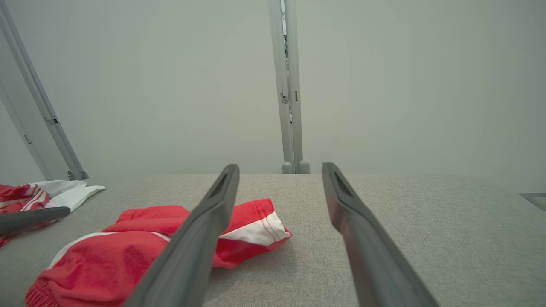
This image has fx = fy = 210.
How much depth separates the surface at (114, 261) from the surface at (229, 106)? approximately 47.3 centimeters
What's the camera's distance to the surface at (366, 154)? approximately 66.0 centimeters
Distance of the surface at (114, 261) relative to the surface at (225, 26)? approximately 59.2 centimeters
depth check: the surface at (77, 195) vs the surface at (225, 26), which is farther the surface at (225, 26)
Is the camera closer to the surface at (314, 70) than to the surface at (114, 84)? yes
